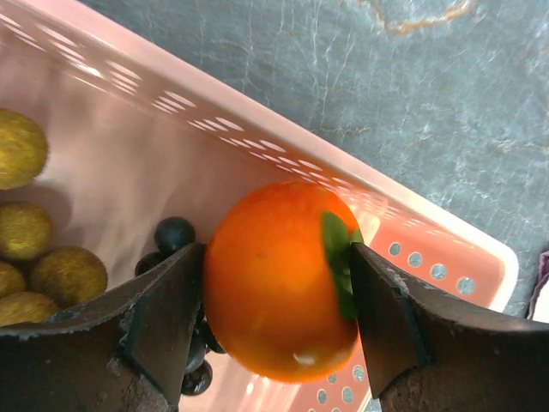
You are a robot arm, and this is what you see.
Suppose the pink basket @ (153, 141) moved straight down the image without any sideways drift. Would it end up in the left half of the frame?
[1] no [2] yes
[2] yes
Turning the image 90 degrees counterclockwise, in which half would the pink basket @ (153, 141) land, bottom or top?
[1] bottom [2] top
[1] bottom
